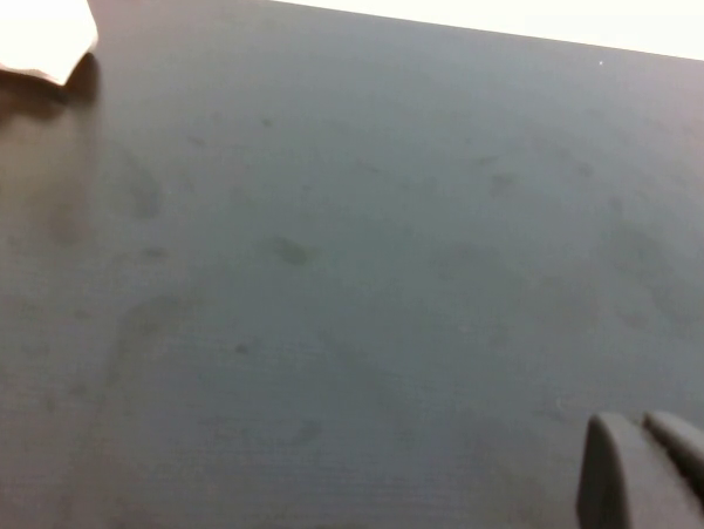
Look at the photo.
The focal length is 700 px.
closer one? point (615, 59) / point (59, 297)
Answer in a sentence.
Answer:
That would be point (59, 297).
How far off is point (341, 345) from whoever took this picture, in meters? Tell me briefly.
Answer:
Roughly 0.316 m.
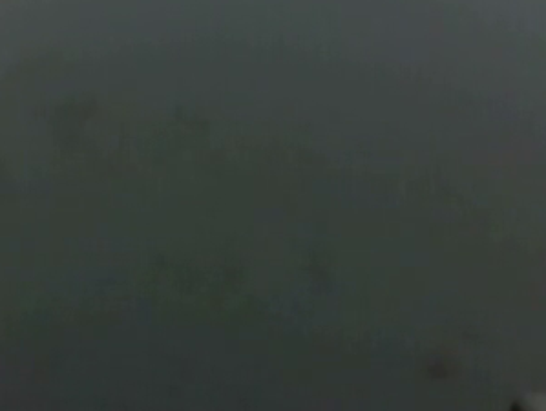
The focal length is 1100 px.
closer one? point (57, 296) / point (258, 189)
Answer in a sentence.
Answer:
That would be point (57, 296).
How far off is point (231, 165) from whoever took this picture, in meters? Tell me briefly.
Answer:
Roughly 0.408 m.
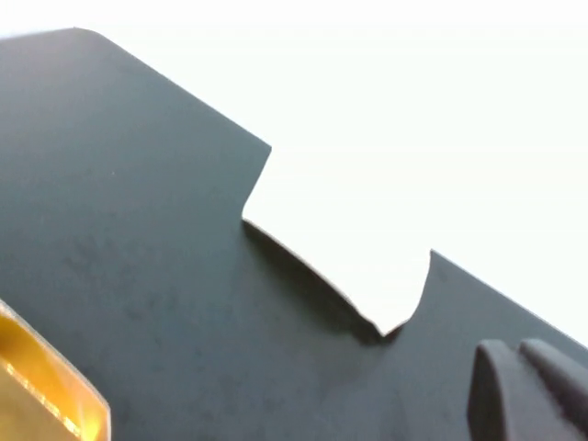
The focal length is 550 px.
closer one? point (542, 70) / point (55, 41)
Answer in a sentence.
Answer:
That would be point (542, 70).
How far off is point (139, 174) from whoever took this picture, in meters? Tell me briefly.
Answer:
Roughly 0.566 m.
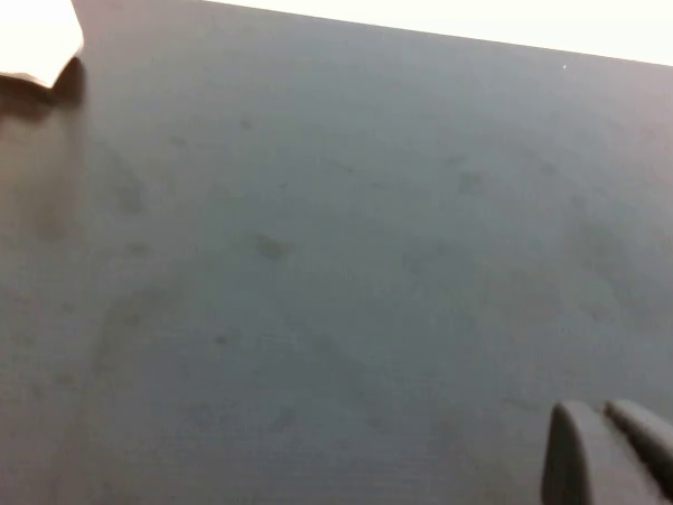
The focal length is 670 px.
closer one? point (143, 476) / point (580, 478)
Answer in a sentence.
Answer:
That would be point (580, 478).
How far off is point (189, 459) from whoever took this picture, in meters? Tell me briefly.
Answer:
Roughly 0.257 m.
